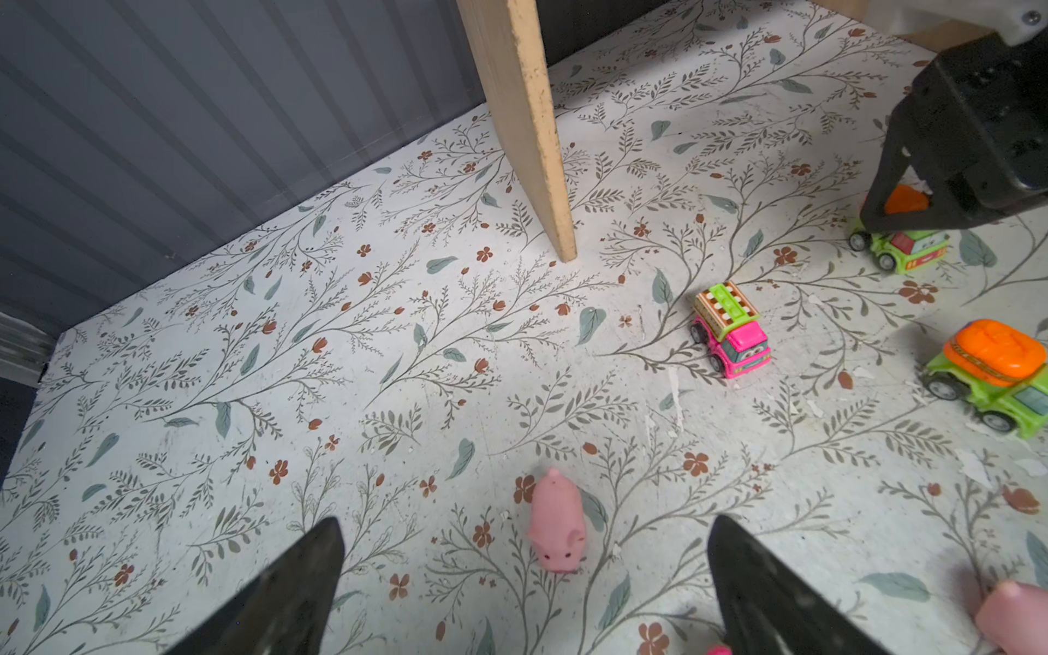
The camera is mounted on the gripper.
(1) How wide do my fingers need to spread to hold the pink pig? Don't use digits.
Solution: Three centimetres.
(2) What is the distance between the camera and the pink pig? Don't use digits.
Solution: Twenty centimetres.
